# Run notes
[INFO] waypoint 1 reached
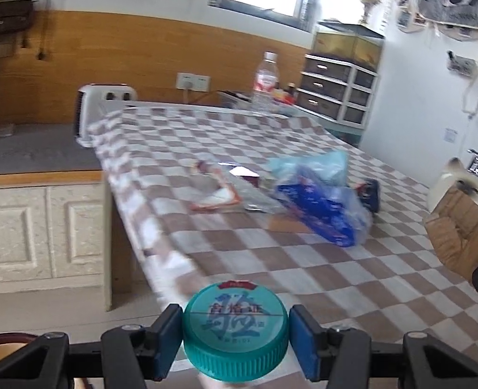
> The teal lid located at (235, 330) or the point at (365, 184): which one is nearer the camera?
teal lid located at (235, 330)
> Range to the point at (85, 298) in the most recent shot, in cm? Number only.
123.3
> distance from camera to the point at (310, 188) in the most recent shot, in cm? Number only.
41.8
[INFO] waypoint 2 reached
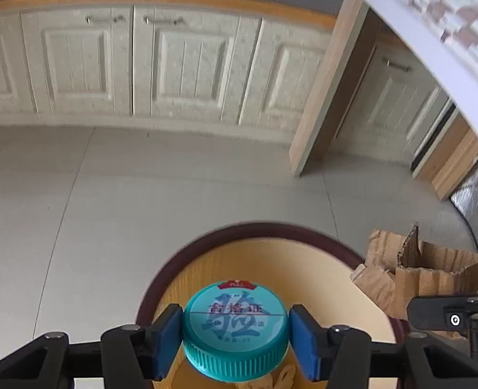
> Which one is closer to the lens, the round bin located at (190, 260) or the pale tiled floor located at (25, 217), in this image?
round bin
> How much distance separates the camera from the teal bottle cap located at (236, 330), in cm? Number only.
12.9
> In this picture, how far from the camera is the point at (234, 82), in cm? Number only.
103.8
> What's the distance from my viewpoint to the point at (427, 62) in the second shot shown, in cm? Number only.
45.9
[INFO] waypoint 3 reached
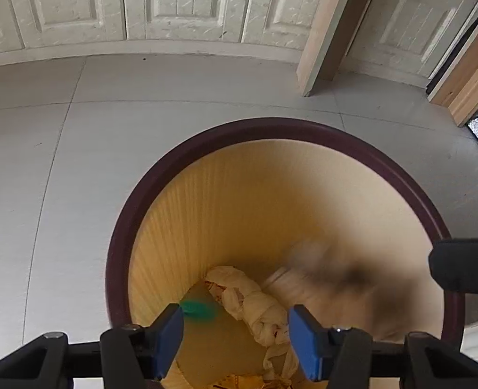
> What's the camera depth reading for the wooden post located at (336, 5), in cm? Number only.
75.2
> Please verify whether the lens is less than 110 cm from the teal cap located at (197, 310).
Yes
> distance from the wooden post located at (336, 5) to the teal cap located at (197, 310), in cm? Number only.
75.5
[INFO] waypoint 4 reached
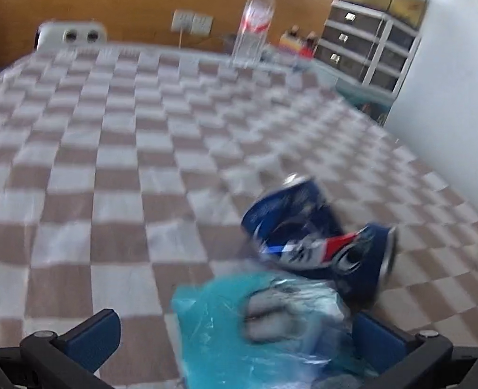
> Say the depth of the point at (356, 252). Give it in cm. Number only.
19.6
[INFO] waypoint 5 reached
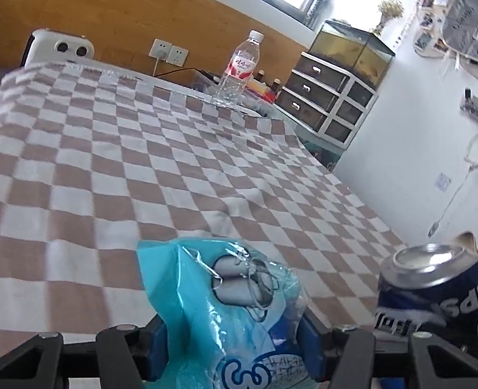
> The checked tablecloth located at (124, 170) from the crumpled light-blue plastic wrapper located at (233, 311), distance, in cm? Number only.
28.2
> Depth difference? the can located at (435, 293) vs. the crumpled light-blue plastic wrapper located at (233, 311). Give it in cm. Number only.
4.5
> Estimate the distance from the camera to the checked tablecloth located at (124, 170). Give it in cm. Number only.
36.7
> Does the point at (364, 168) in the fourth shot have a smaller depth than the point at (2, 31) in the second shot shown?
Yes
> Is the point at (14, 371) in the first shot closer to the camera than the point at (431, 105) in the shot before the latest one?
Yes
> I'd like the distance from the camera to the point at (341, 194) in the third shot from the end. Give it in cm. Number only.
31.3
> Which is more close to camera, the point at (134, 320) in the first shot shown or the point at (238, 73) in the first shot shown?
point at (134, 320) in the first shot shown
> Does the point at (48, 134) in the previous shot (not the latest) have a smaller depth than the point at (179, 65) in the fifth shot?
Yes
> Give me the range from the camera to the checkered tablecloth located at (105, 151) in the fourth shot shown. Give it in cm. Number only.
31.2
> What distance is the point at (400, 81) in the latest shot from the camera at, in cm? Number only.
129.9
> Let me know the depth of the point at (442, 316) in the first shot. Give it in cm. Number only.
29.3
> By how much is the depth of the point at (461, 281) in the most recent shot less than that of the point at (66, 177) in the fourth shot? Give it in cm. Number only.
10.0
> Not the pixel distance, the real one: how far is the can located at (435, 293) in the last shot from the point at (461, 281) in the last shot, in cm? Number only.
1.7
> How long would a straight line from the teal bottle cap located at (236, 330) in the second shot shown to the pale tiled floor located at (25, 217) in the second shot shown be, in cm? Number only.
94.3
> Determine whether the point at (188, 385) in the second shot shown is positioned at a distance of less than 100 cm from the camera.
Yes
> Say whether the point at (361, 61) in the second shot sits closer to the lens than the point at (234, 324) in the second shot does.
No
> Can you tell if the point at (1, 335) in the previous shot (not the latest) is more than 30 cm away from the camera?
No
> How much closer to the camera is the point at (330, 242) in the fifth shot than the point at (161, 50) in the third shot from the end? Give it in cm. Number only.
57.3
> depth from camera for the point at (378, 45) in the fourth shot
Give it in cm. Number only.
109.6
